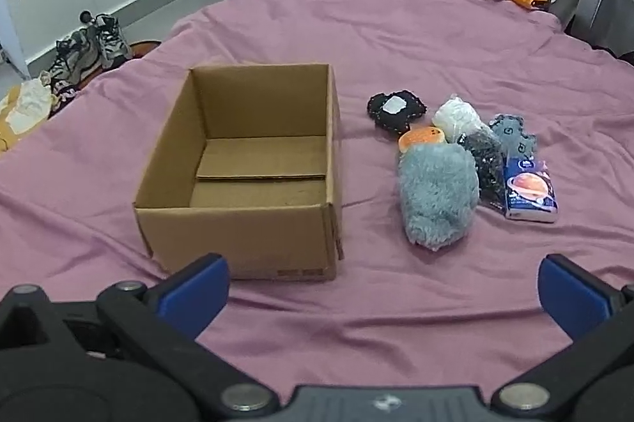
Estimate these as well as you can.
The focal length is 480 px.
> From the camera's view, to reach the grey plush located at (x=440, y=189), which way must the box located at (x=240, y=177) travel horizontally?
right
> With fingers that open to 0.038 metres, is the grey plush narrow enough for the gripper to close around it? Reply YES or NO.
NO
